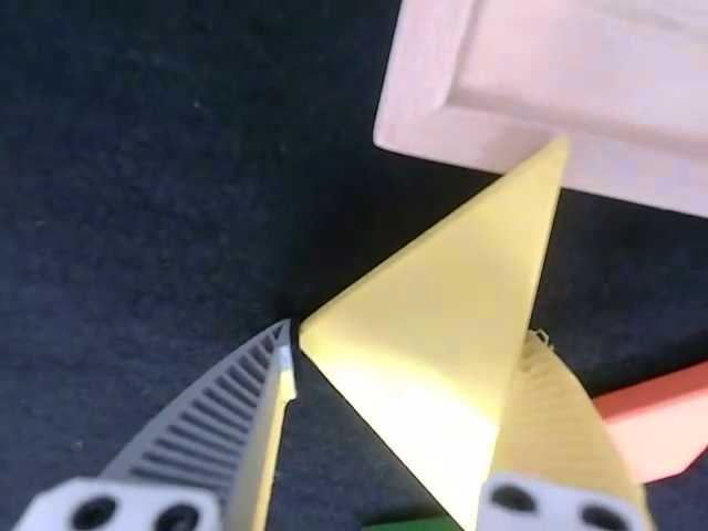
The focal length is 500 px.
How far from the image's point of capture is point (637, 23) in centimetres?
10.1

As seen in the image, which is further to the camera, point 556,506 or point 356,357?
point 356,357

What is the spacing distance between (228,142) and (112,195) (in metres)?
0.03

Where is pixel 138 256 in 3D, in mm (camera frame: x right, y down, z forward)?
(-54, -2, 126)

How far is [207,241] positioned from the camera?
124 mm

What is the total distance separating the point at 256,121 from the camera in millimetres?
112

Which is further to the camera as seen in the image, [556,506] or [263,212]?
[263,212]

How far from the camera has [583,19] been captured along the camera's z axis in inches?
3.97

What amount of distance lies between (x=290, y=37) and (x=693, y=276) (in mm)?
119

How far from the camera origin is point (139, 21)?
102 mm

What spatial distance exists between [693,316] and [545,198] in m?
0.07

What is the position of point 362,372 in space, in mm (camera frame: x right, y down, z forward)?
(2, 28, 128)

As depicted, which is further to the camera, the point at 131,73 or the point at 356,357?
the point at 356,357

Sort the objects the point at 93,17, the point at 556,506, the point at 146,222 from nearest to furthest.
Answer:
the point at 556,506, the point at 93,17, the point at 146,222

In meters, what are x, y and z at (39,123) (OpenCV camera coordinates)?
(-0.070, -0.032, 0.111)

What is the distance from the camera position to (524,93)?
0.11 metres

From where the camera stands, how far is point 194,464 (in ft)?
0.27

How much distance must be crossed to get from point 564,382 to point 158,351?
0.10m

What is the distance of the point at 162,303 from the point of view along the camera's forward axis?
13.2cm

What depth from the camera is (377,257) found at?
0.13 meters

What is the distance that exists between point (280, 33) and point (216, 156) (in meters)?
0.03

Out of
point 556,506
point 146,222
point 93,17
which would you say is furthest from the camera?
point 146,222

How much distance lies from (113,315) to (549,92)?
0.394 feet
